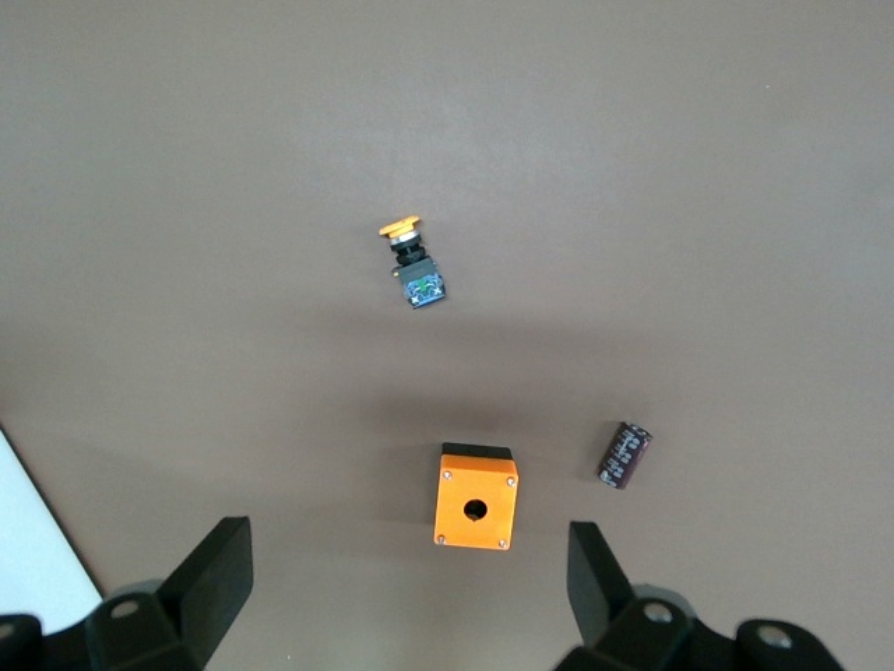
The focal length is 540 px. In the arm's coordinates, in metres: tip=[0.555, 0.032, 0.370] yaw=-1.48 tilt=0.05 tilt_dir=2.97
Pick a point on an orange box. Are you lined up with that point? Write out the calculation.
Orange box: at (479, 475)
Spot straight below the gripper: (440, 335)
Gap right in the image: about 0.035 m
Gap up in the image: about -0.121 m
Image right, in the arm's axes = (cos(yaw), sin(yaw)) = (cos(-1.48), sin(-1.48)) = (0.091, -0.996)
Image up, in the arm's axes = (-sin(yaw), cos(yaw)) = (0.996, 0.091)
Move = gap right * image right + gap up * image up = 0.035 * (0.091, -0.996) + (-0.121) * (0.996, 0.091) = (-0.117, -0.046) m
Goal = tip + move = (0.555, 0.032) + (-0.117, -0.046) = (0.438, -0.014) m
Distance to move = sqrt((-0.117)^2 + (-0.046)^2) = 0.126 m
Lined up (within 0.02 m)? 0.126 >= 0.02, so no
